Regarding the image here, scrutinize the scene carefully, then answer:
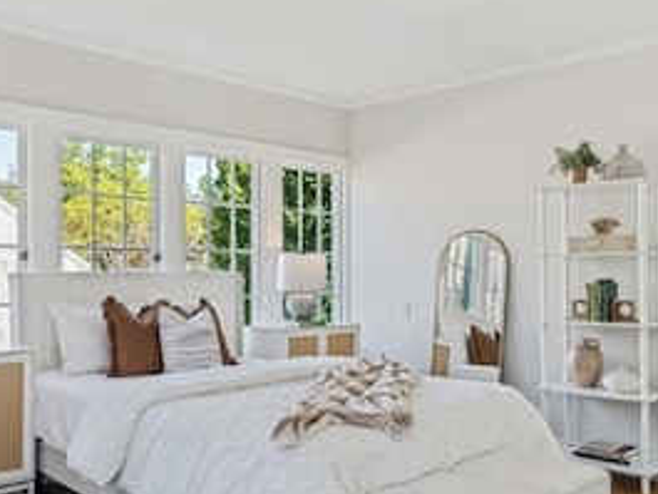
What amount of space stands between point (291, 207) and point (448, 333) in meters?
1.50

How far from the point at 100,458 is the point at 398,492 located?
4.11 ft

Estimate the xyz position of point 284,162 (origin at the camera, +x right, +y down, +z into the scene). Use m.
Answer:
(-0.36, -0.62, 5.83)

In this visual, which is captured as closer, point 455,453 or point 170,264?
point 455,453

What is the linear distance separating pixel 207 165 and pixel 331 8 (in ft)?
5.41

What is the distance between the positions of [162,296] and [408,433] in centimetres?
227

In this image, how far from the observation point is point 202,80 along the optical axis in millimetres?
5290

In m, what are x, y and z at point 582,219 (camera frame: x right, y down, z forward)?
(1.55, -0.16, 5.07)

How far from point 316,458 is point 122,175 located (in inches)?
112

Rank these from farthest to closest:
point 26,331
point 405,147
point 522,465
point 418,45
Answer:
point 405,147 > point 418,45 > point 26,331 > point 522,465

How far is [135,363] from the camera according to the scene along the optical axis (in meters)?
3.95

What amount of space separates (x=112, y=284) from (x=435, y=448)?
233cm

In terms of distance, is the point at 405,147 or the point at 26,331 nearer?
the point at 26,331

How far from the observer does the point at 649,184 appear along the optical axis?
15.6 ft

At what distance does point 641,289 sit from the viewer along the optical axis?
4.58m

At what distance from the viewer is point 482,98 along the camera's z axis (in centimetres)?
550

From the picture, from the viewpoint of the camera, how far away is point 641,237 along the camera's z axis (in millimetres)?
4562

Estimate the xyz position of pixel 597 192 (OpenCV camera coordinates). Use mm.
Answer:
(1617, -327, 5002)

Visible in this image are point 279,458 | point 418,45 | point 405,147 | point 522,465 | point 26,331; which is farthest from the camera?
point 405,147

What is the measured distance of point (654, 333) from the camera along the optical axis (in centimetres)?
478

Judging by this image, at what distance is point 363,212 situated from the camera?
6208mm

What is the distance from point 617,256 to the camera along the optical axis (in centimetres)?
488

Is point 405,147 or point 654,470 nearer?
point 654,470
